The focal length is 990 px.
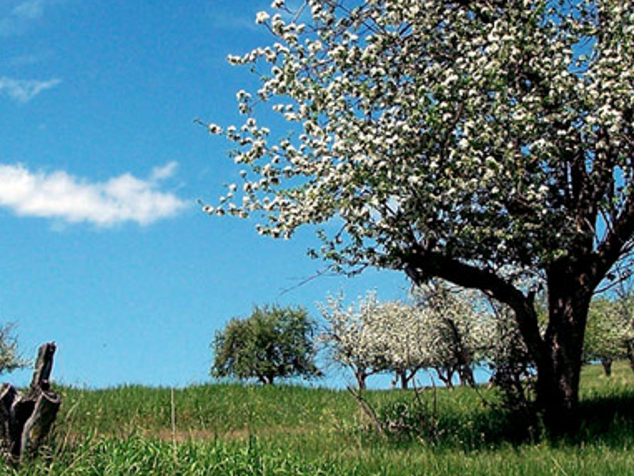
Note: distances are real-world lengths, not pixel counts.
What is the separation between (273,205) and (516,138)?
427cm

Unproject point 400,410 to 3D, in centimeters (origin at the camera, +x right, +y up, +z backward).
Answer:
(156, -329, -1960)

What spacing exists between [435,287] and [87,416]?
7.85m

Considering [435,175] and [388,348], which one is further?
[388,348]

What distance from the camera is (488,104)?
16838 mm

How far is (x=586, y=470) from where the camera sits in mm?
12783

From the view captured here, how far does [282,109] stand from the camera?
17699 millimetres

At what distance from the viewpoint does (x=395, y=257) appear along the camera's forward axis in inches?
700

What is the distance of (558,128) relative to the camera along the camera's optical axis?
56.3 ft

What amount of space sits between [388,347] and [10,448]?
4423 centimetres

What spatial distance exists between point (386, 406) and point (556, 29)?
8.39m

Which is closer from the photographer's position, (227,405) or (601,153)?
(601,153)

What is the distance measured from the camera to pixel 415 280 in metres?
18.6

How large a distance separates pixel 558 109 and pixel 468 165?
6.86ft

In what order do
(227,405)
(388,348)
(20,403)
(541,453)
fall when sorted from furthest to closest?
(388,348)
(227,405)
(541,453)
(20,403)

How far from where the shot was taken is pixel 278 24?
58.1 ft

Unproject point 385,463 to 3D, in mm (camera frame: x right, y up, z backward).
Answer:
(830, -2829, -12861)

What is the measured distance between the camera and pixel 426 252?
17.5 m

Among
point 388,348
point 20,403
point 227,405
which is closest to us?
point 20,403

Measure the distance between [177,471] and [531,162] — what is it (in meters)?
9.00

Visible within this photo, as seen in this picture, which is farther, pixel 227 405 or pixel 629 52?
pixel 227 405

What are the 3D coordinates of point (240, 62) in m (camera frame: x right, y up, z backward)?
(-1.42, 3.27, -18.20)

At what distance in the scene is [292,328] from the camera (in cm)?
6534
